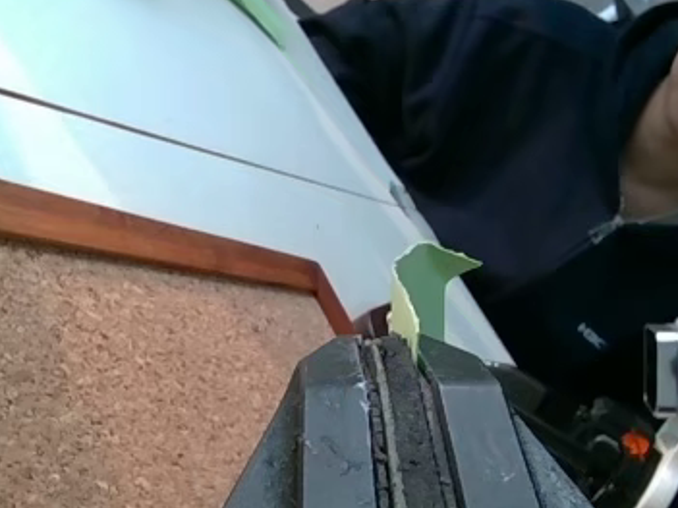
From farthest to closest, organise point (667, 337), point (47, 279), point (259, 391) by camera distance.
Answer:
point (667, 337), point (259, 391), point (47, 279)

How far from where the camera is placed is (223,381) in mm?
232

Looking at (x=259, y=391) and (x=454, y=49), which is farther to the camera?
(x=454, y=49)

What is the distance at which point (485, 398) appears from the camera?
0.075m

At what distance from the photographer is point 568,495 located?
68mm

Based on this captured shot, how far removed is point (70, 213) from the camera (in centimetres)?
21.3

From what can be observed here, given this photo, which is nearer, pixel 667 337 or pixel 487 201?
pixel 667 337

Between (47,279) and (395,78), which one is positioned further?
(395,78)

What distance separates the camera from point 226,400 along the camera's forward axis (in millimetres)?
228

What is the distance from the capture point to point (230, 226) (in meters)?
0.343

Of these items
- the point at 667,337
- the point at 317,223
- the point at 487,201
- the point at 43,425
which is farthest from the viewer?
the point at 487,201

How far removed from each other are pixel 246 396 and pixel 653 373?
0.214 metres

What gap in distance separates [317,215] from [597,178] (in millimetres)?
414

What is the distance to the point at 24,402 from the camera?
0.160 metres

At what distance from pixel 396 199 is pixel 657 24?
33.6cm

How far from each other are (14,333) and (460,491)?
136mm

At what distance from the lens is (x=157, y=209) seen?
0.963 feet

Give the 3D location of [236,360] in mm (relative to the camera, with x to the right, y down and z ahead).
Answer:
(-34, 35, 247)

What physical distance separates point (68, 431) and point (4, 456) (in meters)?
0.019

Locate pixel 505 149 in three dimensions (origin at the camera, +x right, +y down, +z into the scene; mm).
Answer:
(171, -106, 795)

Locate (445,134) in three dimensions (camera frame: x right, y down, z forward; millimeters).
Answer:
(111, -124, 807)

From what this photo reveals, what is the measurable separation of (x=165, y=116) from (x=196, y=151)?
0.83 inches

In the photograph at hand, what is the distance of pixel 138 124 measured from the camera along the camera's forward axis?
1.058 ft
